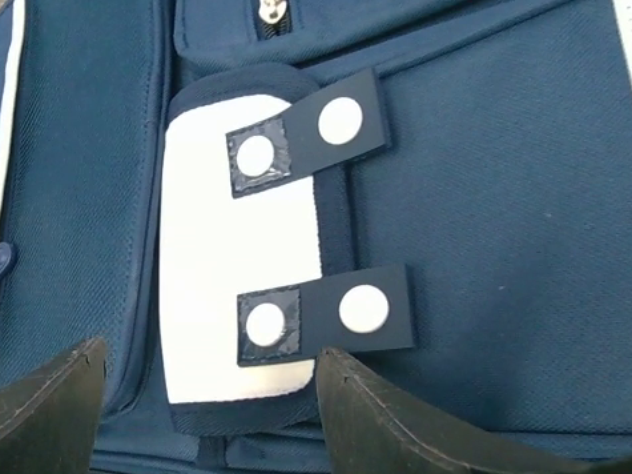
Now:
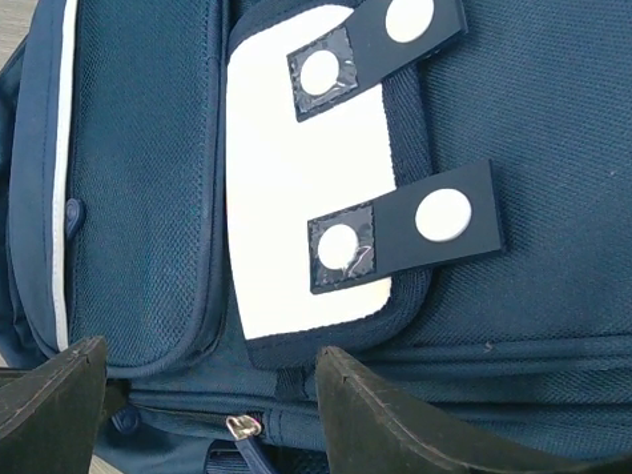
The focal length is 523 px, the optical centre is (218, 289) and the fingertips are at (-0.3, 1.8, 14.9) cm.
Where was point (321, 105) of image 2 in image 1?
[255, 187]
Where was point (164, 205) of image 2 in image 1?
[94, 261]
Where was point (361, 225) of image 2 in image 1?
[288, 307]
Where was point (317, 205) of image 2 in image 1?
[247, 283]
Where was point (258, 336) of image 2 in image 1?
[182, 401]
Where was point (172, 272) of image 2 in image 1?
[95, 329]
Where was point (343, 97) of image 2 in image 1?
[277, 183]
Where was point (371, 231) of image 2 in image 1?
[298, 313]
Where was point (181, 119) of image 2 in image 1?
[117, 177]
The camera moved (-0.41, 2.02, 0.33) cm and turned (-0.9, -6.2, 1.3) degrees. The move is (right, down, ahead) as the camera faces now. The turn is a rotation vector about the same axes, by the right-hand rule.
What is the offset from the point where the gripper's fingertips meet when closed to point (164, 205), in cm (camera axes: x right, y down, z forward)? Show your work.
In image 1: (94, 261)
Lens distortion: small
Corrected for the turn = (94, 261) rotated by (0.9, 6.2, -1.3) degrees = (152, 256)
Shift in y = 256 - 205 = 51 px
Pixels from centre = 256 - 289 = -33 px
Depth = (focal length * move down - pixels from centre * move ahead) / shift = (523 * 2.02 - (-33) * 0.33) / 51 = (1056.46 - (-10.89)) / 51 = 1067.35 / 51 = 20.9 cm
Right of the camera = (x - centre x) * depth / focal length = (164 - 218) * 20.9 / 523 = -2.2 cm
Down from the camera = (y - centre y) * depth / focal length = (205 - 289) * 20.9 / 523 = -3.4 cm
Offset = (right, down, depth) - fingertips = (-2.2, -3.4, 20.9) - (-0.3, 1.8, 14.9) = (-1.9, -5.2, 6.0) cm
Between the fingers? no
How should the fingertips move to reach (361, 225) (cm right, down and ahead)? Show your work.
In image 1: (288, 307)
Lens distortion: small
Corrected for the turn = (288, 307) rotated by (0.9, 6.2, -1.3) degrees = (347, 297)
Shift in y = 297 - 225 = 72 px
Pixels from centre = 297 - 289 = 8 px
Depth = (focal length * move down - pixels from centre * move ahead) / shift = (523 * 2.02 - 8 * 0.33) / 72 = (1056.46 - 2.64) / 72 = 1053.82 / 72 = 14.6 cm
Right of the camera = (x - centre x) * depth / focal length = (361 - 218) * 14.6 / 523 = 4.0 cm
Down from the camera = (y - centre y) * depth / focal length = (225 - 289) * 14.6 / 523 = -1.8 cm
Offset = (right, down, depth) - fingertips = (4.0, -1.8, 14.6) - (-0.3, 1.8, 14.9) = (4.3, -3.6, -0.3) cm
Between the fingers? no
